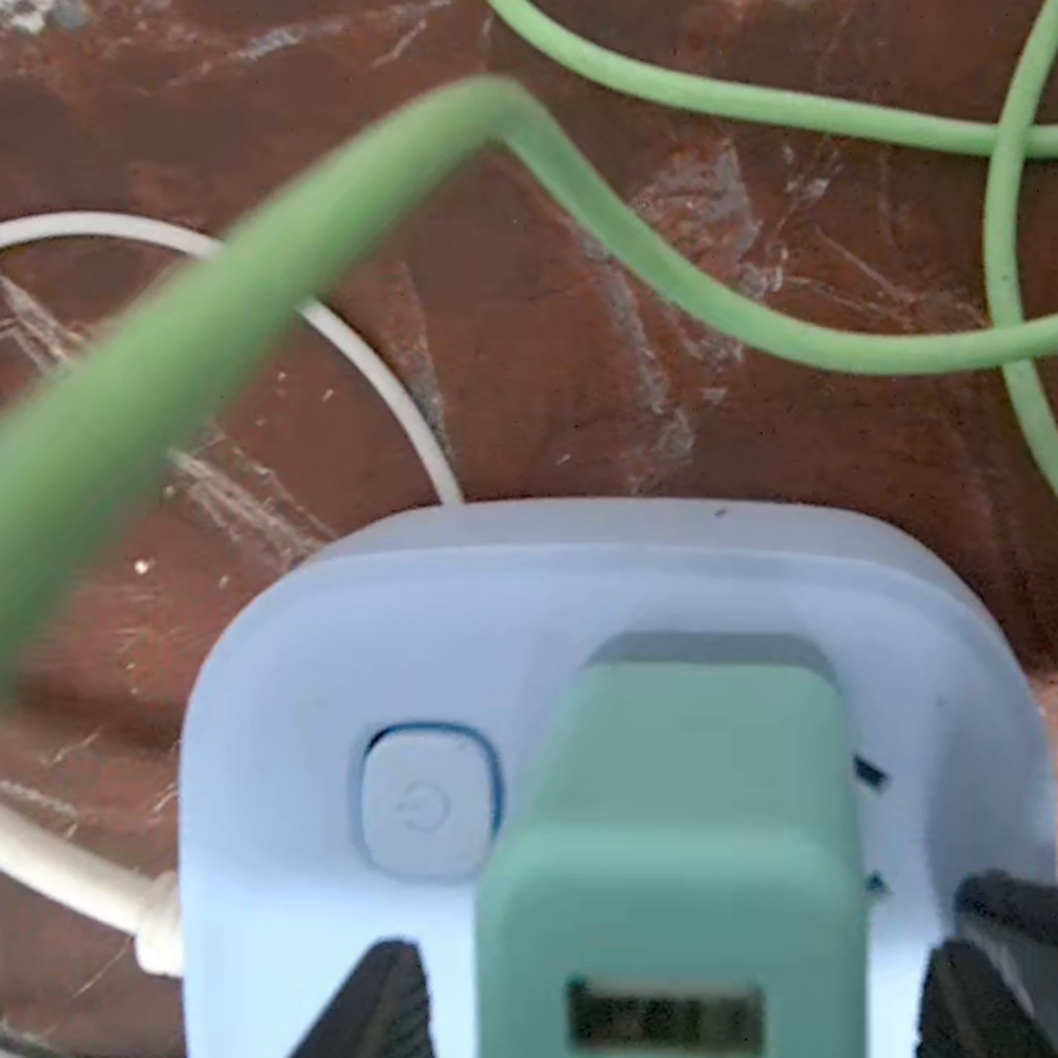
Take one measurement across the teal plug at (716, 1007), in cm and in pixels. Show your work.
True size ≈ 2.5 cm
Edges: (479, 1009), (865, 1007)
Size in the image = √((865 − 479)² + (1009 − 1007)²) = 386 px
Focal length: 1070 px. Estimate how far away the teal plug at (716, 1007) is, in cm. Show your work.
Depth = focal length × true size ÷ size in the image = 1070 × 2.5 ÷ 386 = 6.9 cm
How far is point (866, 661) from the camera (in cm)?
11.2
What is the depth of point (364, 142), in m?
0.142
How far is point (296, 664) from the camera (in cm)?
11.7
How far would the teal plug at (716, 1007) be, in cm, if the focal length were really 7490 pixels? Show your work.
Depth = focal length × true size ÷ size in the image = 7490 × 2.5 ÷ 386 = 48.5 cm
